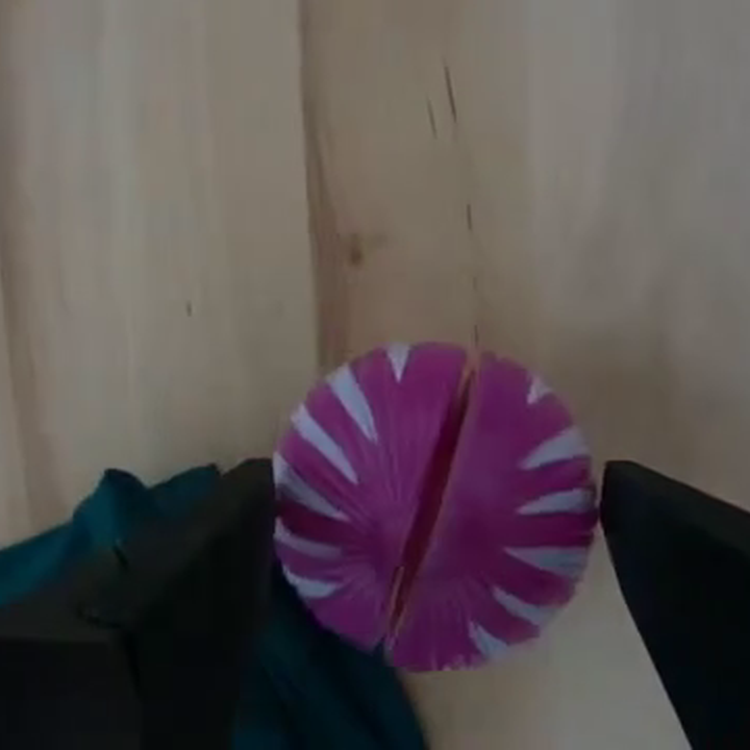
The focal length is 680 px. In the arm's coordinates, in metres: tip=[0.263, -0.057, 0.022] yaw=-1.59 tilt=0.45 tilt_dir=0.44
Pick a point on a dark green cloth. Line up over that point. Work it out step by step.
Dark green cloth: pixel (323, 701)
Spot straight below the gripper: (440, 499)
Error right in the picture ≈ -0.026 m
Error up in the picture ≈ -0.044 m
Picture right, in the arm's axes = (cos(yaw), sin(yaw)) = (cos(-1.59), sin(-1.59)) = (-0.019, -1.000)
Picture up, in the arm's axes = (-sin(yaw), cos(yaw)) = (1.000, -0.019)
Move = error right × picture right + error up × picture up = -0.026 × (-0.019, -1.000) + (-0.044) × (1.000, -0.019) = (-0.044, 0.027) m
Target = tip + move = (0.263, -0.057) + (-0.044, 0.027) = (0.219, -0.030) m
Length of the move = √((-0.044)² + 0.027²) = 0.052 m
Lined up before moving (within 0.02 m)? 0.052 ≥ 0.02, so no
